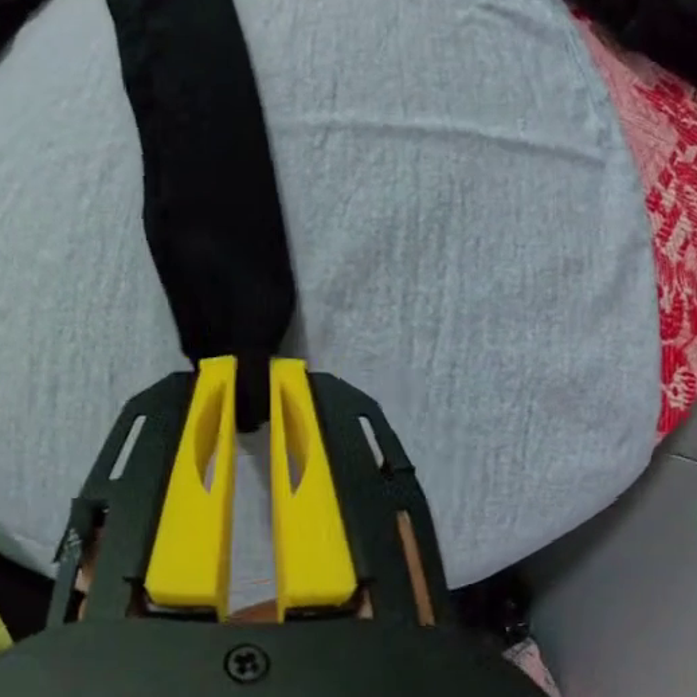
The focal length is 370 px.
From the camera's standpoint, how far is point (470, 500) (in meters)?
0.207

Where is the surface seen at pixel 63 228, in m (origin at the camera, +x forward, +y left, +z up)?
(0.209, 0.199, 0.093)

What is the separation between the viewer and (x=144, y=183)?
8.27 inches

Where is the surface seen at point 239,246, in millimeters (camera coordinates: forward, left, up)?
(212, 63, 62)

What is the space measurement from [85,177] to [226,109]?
0.115m

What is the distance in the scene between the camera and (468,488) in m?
0.208

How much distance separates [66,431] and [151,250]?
0.461 ft

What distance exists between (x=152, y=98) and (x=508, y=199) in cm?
24.7

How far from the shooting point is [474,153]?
217 millimetres

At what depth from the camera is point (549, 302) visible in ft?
0.701

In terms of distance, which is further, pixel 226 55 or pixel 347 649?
pixel 226 55

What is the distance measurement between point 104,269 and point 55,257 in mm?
49

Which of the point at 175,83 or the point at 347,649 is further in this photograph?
the point at 175,83

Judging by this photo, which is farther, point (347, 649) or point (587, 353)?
point (587, 353)

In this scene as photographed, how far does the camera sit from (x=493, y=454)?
0.685ft

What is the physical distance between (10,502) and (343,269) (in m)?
0.315

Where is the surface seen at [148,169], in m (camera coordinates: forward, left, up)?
(0.209, 0.126, 0.123)

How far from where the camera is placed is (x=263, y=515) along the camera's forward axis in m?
0.204

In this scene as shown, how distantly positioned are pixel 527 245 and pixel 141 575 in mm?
241

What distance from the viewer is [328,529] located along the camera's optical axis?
6.9 centimetres

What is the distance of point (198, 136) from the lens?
0.695ft
